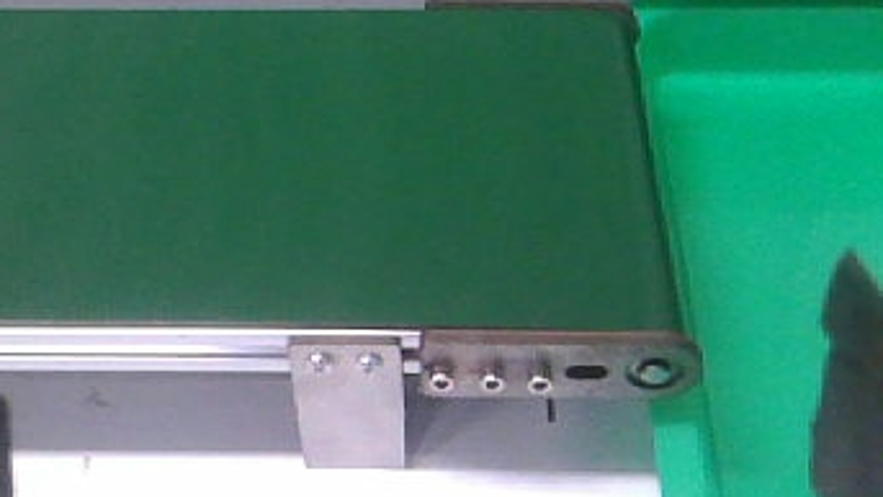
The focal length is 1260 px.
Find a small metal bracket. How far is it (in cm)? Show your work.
Position in the image: (346, 379)
Opposite edges: (296, 404), (401, 401)
Span in pixels = √((401 - 296)² + (404 - 401)²) = 105 px
Actual span ≈ 3.3 cm
Depth = focal length × actual span / span in pixels = 1260 × 3.3 / 105 = 39.6 cm
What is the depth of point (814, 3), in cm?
53.0
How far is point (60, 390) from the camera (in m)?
0.444
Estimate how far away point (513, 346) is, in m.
0.367
